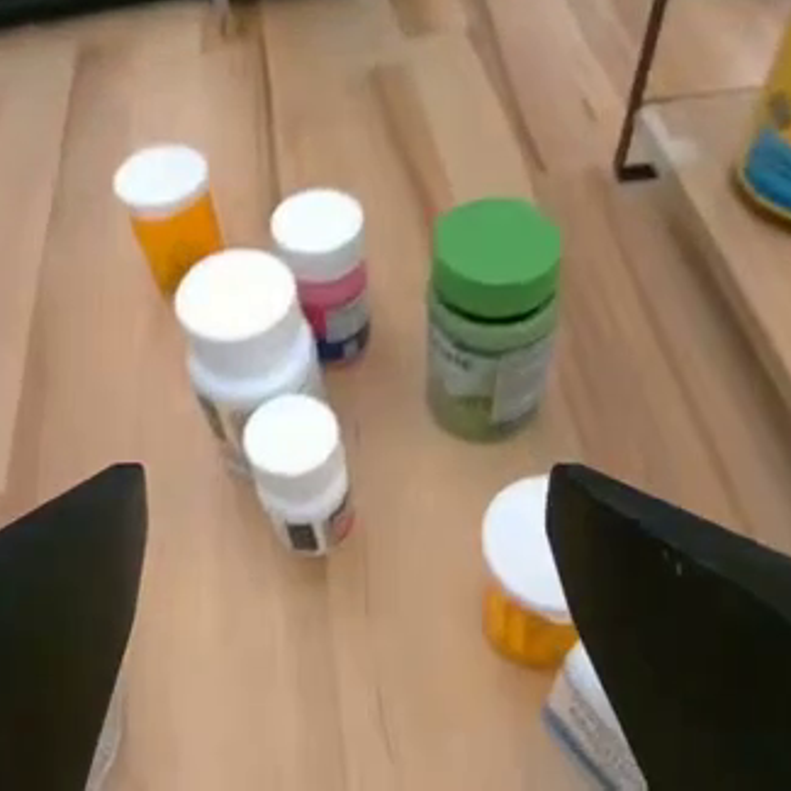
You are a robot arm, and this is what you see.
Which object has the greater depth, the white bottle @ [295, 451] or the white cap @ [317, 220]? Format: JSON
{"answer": "white cap"}
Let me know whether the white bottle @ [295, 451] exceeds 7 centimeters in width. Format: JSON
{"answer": false}
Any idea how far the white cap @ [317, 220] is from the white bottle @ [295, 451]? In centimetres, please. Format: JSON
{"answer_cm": 10.4}
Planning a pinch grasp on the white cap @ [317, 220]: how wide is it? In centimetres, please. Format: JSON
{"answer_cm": 3.5}
